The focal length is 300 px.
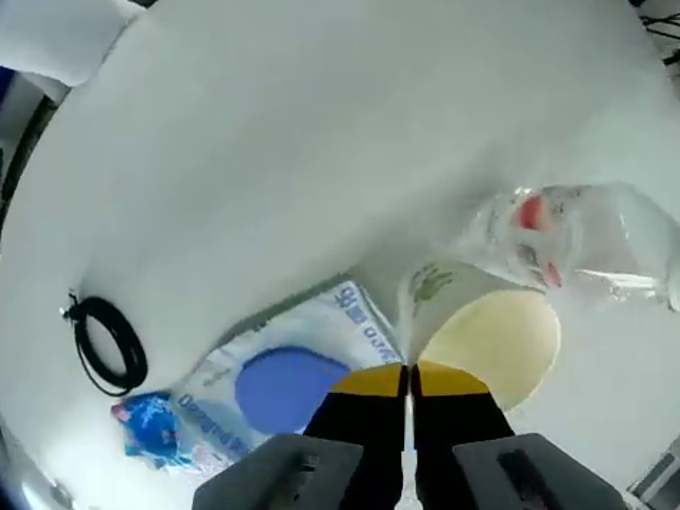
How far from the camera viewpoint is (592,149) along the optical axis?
0.187 m

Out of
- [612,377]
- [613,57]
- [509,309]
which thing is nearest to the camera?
[509,309]

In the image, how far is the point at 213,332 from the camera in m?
0.229

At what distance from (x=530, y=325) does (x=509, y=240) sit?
0.058 m

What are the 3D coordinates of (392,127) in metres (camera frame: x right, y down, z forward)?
(0.034, -0.089, 0.196)

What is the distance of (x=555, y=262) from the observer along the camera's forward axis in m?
0.103

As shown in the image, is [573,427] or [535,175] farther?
[573,427]

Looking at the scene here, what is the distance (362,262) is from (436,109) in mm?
124

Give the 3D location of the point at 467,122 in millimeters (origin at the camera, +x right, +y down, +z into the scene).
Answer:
(92, -98, 192)

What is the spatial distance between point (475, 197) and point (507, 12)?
0.181 metres

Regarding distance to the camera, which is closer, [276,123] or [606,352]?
[276,123]

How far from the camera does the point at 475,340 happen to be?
0.336 ft

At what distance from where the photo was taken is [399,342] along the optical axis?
21.2 cm

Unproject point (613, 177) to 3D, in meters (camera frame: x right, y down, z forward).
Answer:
(0.254, -0.069, 0.190)

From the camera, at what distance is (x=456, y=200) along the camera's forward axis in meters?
0.203

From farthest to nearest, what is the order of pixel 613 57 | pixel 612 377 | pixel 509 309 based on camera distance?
pixel 612 377
pixel 613 57
pixel 509 309

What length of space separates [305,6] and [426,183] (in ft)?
0.581

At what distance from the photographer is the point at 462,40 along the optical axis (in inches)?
7.09

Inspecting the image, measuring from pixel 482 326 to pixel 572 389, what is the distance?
25.8 cm

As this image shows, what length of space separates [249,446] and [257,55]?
1.090ft

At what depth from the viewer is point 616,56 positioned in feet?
0.538

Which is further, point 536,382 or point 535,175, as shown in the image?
point 535,175

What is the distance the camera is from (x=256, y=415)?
228mm
